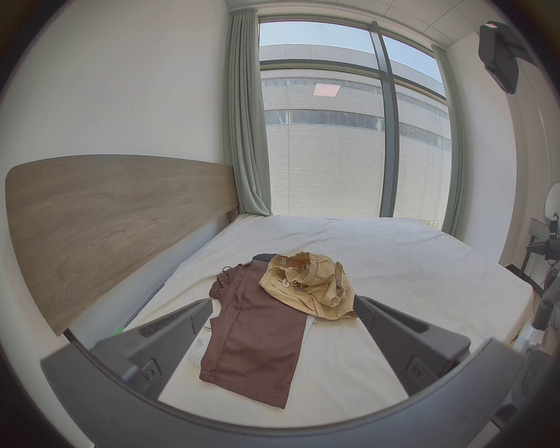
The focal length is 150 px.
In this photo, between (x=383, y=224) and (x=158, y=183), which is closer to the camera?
(x=158, y=183)

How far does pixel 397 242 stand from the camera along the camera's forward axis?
0.824 metres

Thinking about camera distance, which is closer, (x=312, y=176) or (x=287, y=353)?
(x=287, y=353)

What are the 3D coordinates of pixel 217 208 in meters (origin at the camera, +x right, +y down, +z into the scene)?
(-0.453, -0.118, 1.047)

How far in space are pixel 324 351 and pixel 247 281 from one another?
29.7 centimetres

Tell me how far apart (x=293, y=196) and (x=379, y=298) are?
1263 mm

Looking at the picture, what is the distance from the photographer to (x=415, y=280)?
1.543 feet

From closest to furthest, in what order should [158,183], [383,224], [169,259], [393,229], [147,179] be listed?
[147,179]
[158,183]
[169,259]
[393,229]
[383,224]

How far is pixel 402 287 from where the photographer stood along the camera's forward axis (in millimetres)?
448

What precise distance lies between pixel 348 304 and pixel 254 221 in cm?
98.7

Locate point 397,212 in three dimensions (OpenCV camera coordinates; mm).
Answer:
(1325, -135, 1446)

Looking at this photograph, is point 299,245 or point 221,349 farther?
point 299,245

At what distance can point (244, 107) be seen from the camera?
3.672 feet

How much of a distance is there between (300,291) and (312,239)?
18.75 inches

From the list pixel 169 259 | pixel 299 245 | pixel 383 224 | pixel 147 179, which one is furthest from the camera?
pixel 383 224

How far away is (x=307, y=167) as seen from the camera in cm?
146.3

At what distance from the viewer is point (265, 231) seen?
1018mm

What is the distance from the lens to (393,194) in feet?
4.493

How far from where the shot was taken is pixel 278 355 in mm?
257

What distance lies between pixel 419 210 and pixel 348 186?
3.217ft

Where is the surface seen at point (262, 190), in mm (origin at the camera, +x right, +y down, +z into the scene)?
(-166, -318, 1400)

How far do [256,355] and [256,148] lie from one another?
139.2 cm

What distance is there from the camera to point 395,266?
580mm
